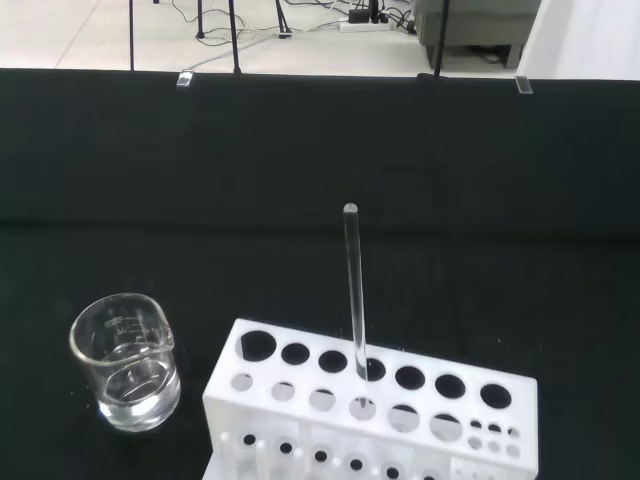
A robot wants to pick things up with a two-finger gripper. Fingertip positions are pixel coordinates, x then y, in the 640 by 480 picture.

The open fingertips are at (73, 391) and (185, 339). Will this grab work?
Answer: Yes

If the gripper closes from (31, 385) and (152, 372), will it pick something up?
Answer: No

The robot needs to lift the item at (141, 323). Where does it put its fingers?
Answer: [[64, 373], [182, 328]]

